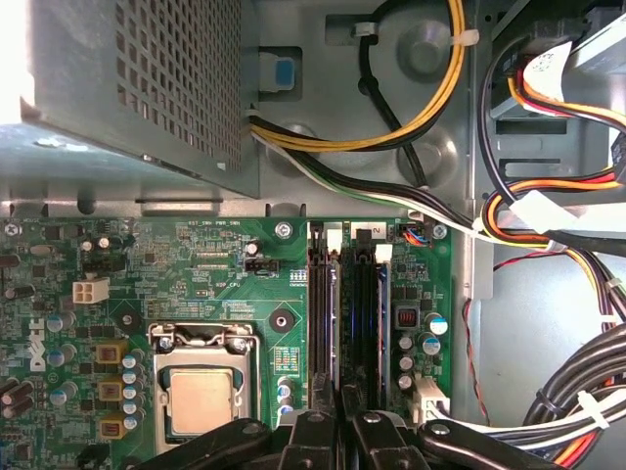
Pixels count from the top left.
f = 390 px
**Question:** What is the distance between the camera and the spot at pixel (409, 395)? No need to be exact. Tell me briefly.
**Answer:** Maybe 173 millimeters.

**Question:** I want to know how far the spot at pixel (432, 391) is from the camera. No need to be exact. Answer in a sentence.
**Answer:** The depth is 167 millimeters.

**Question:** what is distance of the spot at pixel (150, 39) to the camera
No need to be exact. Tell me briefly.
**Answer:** Looks like 72 millimeters.

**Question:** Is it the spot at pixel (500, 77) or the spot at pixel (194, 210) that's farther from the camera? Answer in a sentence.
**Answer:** I think the spot at pixel (194, 210).

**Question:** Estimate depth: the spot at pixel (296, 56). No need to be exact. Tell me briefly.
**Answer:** Somewhere near 191 millimeters.

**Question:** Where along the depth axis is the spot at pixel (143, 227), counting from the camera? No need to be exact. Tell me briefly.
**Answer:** 186 millimeters from the camera.

